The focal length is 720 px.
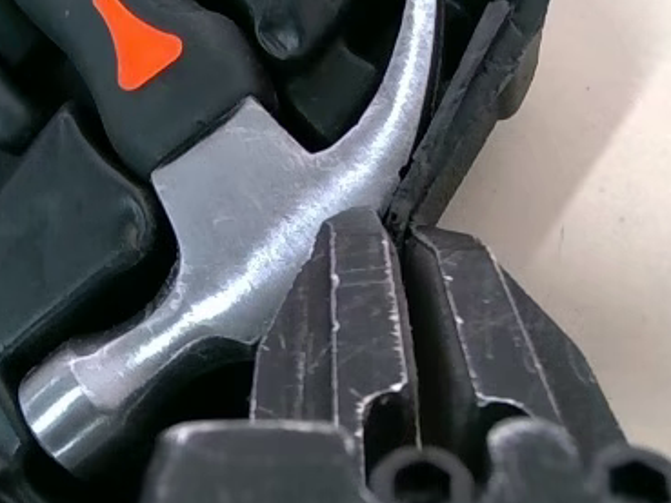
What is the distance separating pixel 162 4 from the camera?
0.426 ft

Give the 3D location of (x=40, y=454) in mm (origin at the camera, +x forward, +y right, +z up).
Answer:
(121, -48, -33)

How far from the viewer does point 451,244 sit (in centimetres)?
8.7

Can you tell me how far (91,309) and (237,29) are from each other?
0.179 feet

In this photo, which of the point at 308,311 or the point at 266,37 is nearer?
the point at 308,311

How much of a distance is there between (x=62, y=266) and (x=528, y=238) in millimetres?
81

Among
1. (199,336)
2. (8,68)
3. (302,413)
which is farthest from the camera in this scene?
(8,68)

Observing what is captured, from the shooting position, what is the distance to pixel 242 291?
0.352 feet

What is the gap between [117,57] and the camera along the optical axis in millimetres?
129

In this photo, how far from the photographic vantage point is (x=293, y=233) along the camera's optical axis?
0.107 m

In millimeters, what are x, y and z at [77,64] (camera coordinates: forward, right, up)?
(134, -48, 35)

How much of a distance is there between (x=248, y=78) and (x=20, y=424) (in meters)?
0.069

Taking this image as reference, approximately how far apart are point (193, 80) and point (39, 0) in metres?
0.039

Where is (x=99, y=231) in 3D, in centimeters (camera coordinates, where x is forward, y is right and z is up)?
(12.3, -4.0, 0.4)

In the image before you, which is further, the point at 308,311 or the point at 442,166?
the point at 442,166

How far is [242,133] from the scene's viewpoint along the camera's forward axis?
0.118 m

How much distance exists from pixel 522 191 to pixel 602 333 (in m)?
0.029

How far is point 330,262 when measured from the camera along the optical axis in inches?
3.23

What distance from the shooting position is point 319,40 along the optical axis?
12.7 cm

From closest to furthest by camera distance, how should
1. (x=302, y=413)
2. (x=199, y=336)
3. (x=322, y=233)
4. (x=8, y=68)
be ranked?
(x=302, y=413) < (x=322, y=233) < (x=199, y=336) < (x=8, y=68)

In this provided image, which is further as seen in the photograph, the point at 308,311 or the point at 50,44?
the point at 50,44

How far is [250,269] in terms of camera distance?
0.353 ft
